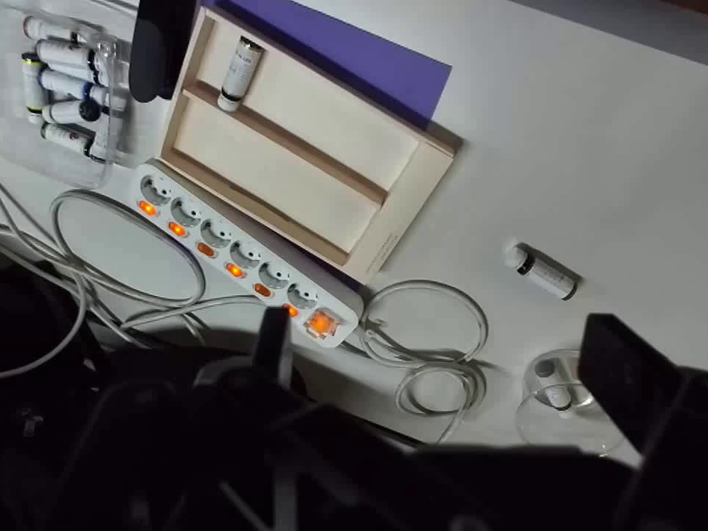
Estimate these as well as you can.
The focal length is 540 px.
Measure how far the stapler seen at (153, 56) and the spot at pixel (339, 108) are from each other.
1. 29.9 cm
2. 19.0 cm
2.
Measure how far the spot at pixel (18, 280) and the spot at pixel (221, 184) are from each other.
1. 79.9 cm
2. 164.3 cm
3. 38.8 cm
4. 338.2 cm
3.
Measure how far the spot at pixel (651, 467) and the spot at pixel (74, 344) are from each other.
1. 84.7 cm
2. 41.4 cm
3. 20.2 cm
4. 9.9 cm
1.
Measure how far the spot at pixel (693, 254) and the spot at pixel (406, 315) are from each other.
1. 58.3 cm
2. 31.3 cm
2.
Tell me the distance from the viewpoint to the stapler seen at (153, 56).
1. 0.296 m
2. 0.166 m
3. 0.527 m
3.
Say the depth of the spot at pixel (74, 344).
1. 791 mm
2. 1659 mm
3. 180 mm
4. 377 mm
1.
